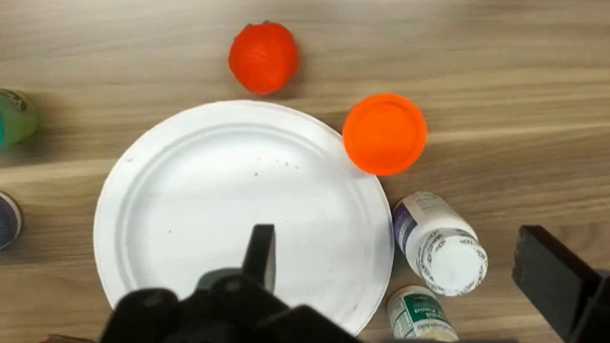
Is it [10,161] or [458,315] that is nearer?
[10,161]

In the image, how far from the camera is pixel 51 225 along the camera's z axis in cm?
34.7

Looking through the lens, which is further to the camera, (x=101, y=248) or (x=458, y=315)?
(x=458, y=315)

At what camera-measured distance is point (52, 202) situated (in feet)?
1.125

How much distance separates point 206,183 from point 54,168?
0.113 m

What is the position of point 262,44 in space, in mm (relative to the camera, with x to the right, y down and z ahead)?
(-26, -77, 277)

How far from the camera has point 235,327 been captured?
10.3cm

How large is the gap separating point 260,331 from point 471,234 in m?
0.208

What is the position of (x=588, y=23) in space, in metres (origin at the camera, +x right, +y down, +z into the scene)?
(0.198, -0.103, 0.314)

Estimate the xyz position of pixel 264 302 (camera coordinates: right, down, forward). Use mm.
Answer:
(-10, 31, 106)

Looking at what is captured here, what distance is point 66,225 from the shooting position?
0.347 m

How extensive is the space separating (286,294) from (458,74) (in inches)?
8.38

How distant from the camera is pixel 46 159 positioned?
335mm

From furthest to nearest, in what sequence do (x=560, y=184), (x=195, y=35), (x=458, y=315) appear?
(x=458, y=315) > (x=560, y=184) > (x=195, y=35)

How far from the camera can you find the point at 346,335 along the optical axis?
0.292ft

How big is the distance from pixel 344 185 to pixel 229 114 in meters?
0.095

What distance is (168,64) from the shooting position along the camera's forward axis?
1.050 feet

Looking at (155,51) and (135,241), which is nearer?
(155,51)

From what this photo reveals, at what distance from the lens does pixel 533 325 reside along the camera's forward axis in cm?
36.9

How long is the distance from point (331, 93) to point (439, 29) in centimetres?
8.7

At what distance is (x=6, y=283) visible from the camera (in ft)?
1.176

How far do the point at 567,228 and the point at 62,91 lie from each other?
0.391m

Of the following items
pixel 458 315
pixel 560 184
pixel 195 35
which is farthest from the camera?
pixel 458 315
